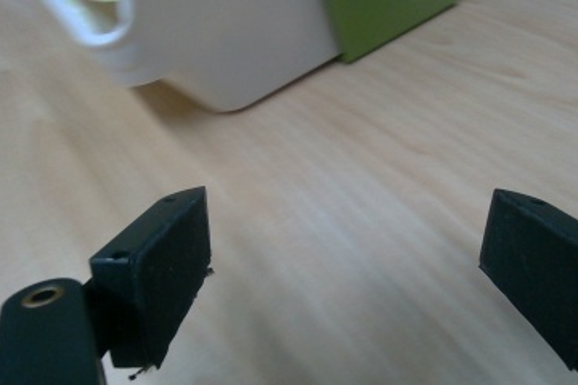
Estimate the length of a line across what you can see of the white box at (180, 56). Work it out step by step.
Real size: about 12.1 cm
Edge pixels: (93, 56), (336, 56)
Apparent size = 336 - 93 = 243 px
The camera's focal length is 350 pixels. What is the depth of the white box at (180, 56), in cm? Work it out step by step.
Distance from the camera = focal length * real size / apparent size = 350 * 12.1 / 243 = 17.4 cm
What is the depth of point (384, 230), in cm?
14.0
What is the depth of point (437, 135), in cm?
17.3
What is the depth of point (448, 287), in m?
0.126
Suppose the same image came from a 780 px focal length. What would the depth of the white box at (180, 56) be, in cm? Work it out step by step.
Distance from the camera = focal length * real size / apparent size = 780 * 12.1 / 243 = 38.8 cm
